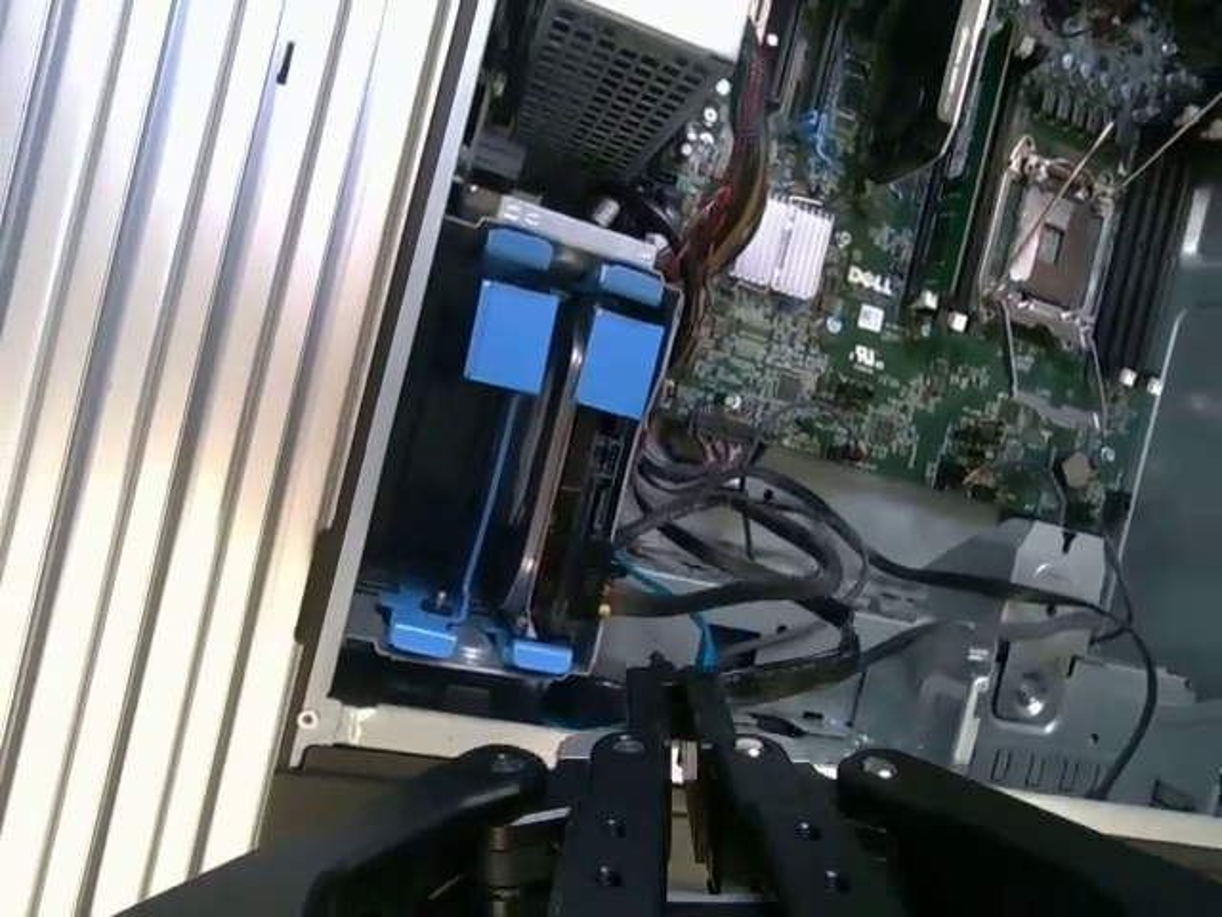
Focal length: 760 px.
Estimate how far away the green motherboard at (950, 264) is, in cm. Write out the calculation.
Actual size ≈ 21.9 cm
Opposite edges: (891, 477), (1011, 52)
Size in the image = sqrt((1011 - 891)^2 + (477 - 52)^2) = 442 px
Distance = focal length * actual size / size in the image = 760 * 21.9 / 442 = 37.7 cm
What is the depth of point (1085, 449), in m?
0.42
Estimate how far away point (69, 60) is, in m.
0.30
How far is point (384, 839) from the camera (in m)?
0.10
